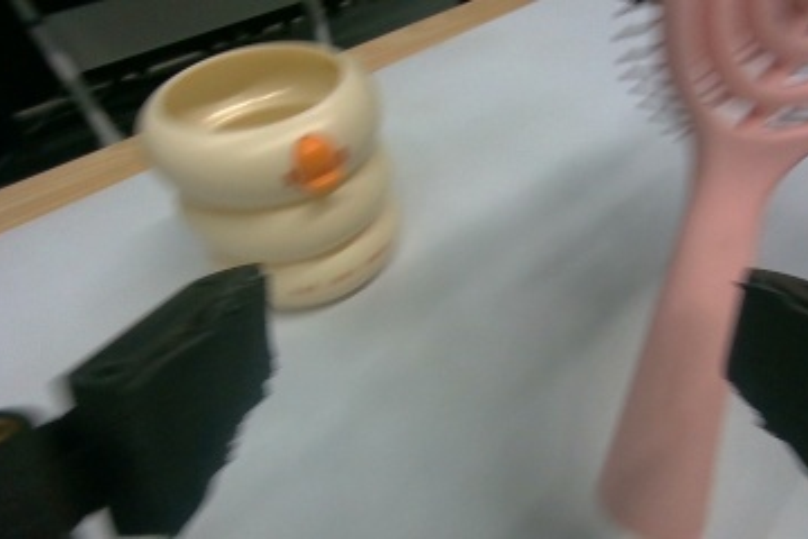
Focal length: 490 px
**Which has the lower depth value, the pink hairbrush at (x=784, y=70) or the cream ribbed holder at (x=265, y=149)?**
the pink hairbrush

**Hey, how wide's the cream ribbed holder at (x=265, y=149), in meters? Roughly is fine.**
0.09m

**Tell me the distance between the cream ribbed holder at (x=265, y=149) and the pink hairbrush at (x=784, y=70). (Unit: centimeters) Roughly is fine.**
17cm

